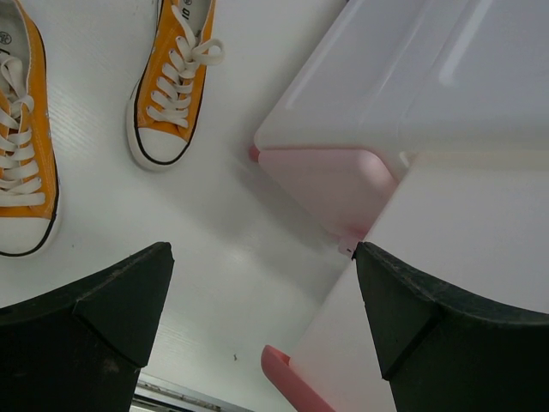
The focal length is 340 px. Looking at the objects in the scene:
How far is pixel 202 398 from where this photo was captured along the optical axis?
53.5 centimetres

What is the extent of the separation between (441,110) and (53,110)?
39.3 centimetres

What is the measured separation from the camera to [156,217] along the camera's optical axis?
0.46m

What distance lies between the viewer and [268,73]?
0.53 m

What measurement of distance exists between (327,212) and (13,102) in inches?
13.71

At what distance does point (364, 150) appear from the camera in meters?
0.30

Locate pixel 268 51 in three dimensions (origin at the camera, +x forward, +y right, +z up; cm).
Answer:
(52.2, -1.4, 25.0)

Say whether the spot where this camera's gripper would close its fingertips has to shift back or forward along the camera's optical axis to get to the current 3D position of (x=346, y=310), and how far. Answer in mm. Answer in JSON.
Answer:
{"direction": "forward", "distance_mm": 85}

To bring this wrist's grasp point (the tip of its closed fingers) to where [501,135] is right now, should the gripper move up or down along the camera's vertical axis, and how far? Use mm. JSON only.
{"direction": "up", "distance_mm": 65}

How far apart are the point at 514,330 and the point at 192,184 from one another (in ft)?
1.51

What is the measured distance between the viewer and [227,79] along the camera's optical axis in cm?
48.9

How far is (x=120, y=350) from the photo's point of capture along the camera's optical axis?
0.10m

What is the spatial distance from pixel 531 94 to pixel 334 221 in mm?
264

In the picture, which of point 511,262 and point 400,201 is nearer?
point 511,262

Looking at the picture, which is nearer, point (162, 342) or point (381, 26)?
point (381, 26)

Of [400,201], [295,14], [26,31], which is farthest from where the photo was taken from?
[295,14]

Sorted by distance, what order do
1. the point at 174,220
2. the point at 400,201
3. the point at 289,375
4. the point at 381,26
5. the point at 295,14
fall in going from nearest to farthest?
the point at 289,375 < the point at 400,201 < the point at 381,26 < the point at 174,220 < the point at 295,14

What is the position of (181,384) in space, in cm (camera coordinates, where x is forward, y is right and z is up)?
(50.9, -14.6, -26.4)

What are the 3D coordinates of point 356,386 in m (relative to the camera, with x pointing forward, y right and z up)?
(0.198, 0.047, -0.105)

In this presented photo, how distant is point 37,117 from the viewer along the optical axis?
0.32 m

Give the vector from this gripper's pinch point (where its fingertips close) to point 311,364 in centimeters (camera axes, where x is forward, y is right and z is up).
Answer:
(7.6, 2.9, -8.7)

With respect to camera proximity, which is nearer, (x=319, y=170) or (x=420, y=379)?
(x=420, y=379)

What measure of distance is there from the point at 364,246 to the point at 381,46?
0.31 m

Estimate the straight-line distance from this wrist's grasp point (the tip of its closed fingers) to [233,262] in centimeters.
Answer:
39.7

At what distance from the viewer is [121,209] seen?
42.7cm

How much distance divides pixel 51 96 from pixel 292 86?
0.945ft

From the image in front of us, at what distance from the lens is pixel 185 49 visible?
0.37m
